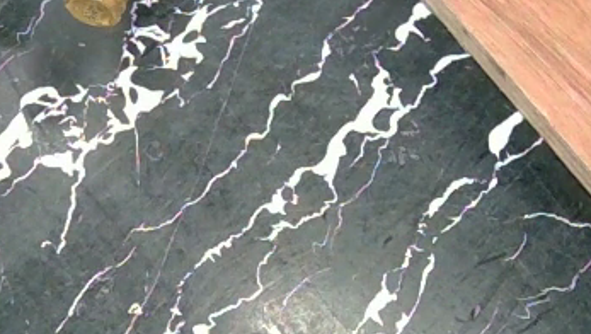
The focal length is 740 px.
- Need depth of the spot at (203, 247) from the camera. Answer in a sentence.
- From the lens, the spot at (203, 247) is about 34cm away.
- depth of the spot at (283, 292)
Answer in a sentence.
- The spot at (283, 292) sits 33cm from the camera.
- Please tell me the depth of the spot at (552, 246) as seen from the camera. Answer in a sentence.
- The camera's distance to the spot at (552, 246) comes out to 34cm.
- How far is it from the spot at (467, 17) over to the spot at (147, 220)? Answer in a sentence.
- The spot at (467, 17) and the spot at (147, 220) are 18cm apart.
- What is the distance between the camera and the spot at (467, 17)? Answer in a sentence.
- The spot at (467, 17) sits 37cm from the camera.
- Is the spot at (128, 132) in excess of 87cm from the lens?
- No.
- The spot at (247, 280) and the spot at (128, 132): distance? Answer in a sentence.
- The 3D distance between the spot at (247, 280) and the spot at (128, 132) comes to 10cm.
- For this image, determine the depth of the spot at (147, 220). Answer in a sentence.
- The estimated depth of the spot at (147, 220) from the camera is 35cm.
